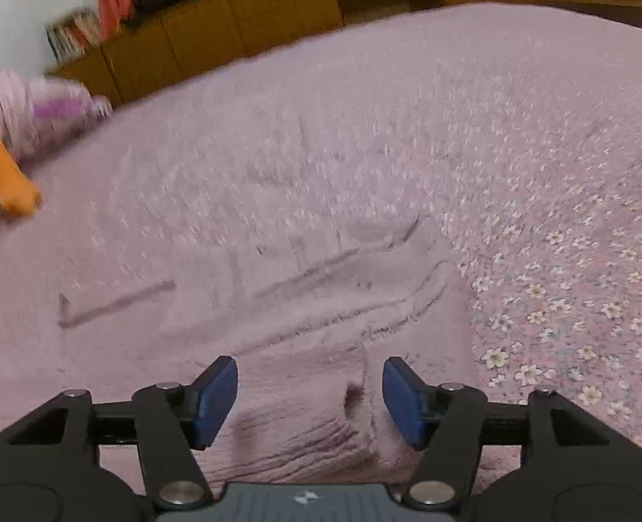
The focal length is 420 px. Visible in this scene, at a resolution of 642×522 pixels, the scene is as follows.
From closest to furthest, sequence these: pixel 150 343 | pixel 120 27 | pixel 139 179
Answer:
pixel 150 343, pixel 139 179, pixel 120 27

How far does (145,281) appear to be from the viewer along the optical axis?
0.340 meters

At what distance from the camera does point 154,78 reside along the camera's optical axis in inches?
80.87

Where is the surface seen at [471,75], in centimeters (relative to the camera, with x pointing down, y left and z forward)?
(-26.6, -21.7, 53.6)

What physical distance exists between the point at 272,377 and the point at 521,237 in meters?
0.181

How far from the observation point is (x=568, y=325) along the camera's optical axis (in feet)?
0.634

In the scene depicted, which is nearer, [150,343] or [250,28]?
[150,343]

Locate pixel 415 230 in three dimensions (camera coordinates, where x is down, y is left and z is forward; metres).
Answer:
(-0.020, -0.063, 0.275)

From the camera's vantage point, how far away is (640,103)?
1.156 feet

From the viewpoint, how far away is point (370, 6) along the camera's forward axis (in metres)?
2.082

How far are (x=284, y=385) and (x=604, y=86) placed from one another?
20.44 inches

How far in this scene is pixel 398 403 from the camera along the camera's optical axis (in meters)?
0.109

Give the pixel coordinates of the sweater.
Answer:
(309,422)

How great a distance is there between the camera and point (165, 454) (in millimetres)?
64

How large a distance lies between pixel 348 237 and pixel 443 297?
0.309 feet

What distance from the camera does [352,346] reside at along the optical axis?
0.207m

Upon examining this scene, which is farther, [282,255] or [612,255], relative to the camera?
[282,255]

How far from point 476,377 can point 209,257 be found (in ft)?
0.738
